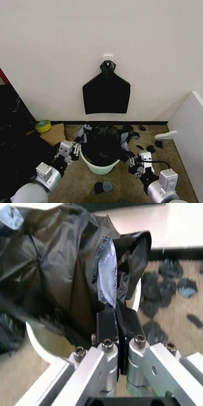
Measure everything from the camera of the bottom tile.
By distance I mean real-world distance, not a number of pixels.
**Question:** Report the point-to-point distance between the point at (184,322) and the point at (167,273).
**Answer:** I'd say 164 mm.

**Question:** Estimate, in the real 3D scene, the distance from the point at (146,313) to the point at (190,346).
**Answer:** Just about 158 mm.

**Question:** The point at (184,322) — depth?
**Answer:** I'd say 479 mm.

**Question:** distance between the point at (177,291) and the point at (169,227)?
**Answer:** Roughly 181 mm in a straight line.

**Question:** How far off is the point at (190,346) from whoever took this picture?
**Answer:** Around 444 mm.

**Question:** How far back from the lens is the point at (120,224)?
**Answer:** It's 537 mm away.

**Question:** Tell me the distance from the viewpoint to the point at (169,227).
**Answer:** Roughly 502 mm from the viewpoint.

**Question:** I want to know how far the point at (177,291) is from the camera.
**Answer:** About 527 mm from the camera.

